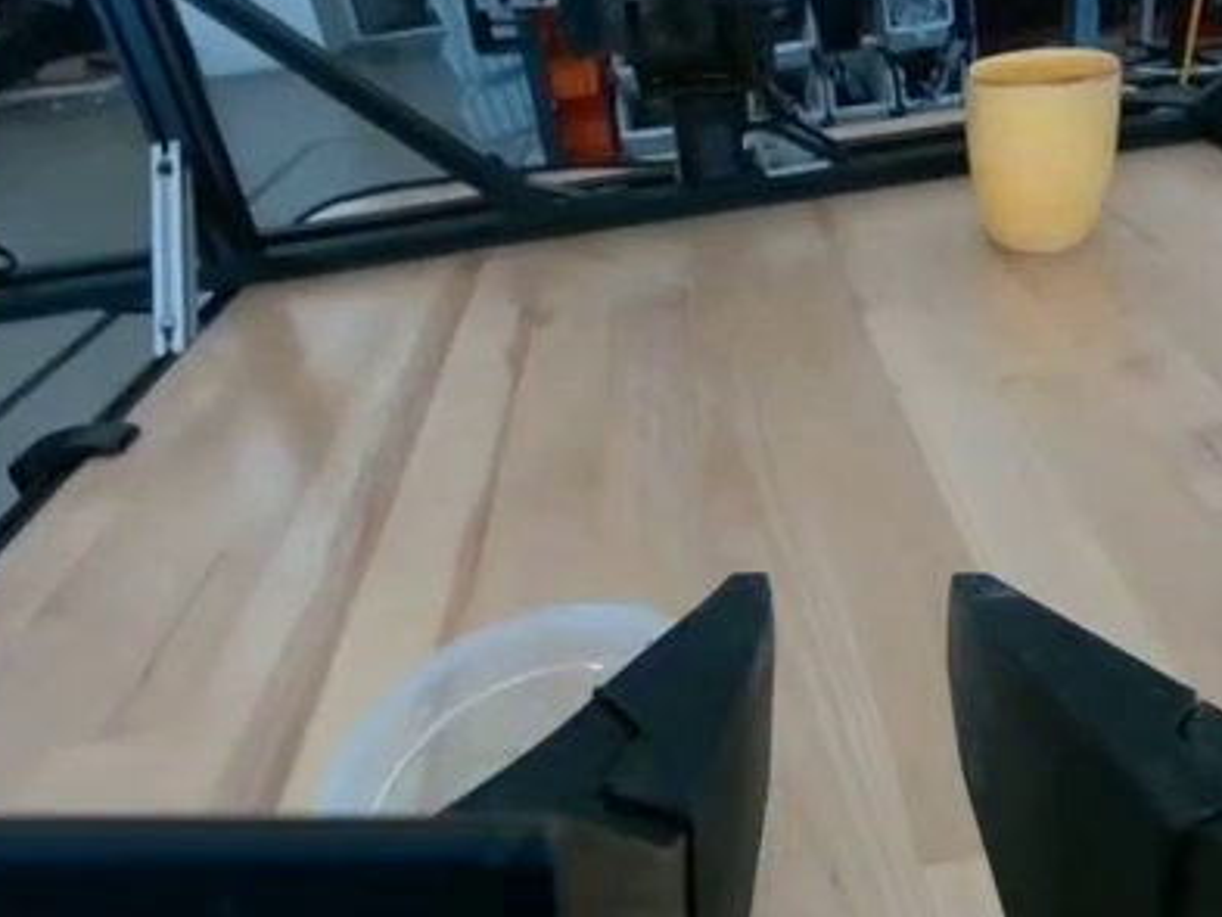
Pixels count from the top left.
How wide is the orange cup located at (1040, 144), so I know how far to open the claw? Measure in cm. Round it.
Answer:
8 cm
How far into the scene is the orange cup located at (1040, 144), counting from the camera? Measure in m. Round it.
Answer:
0.56 m
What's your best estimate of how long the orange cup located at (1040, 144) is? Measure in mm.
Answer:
122 mm
